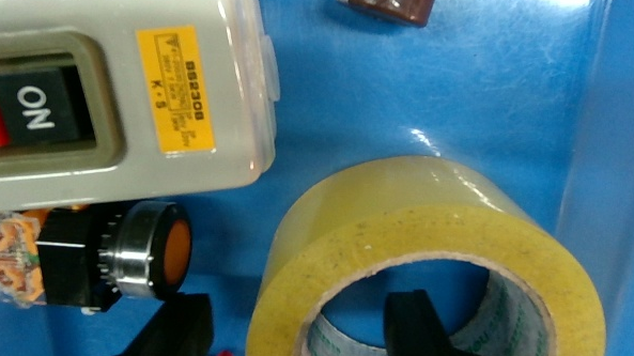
What is the Euclidean distance from the gripper fingertips to the yellow label near x=176, y=91? Answer: 104mm
Which way is the orange cap near x=119, y=258 from the fingertips, left or right, and how far? Answer: 59mm to the left
Does pointing the jaws straight at the orange cap near x=119, y=258 require an upward or a downward shift in the gripper camera image? Answer: up
